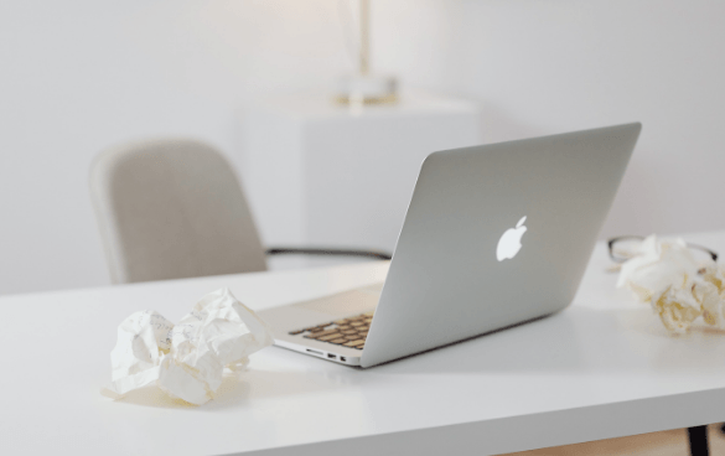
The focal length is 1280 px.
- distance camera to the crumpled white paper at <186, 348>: 1.18 m.
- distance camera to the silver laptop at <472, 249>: 1.26 m.
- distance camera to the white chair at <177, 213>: 1.94 m.
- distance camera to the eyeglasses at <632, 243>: 1.78 m.
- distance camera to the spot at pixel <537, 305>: 1.37 m.
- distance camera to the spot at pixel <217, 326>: 1.20 m.
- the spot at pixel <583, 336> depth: 1.34 m.
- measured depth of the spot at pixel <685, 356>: 1.28 m.
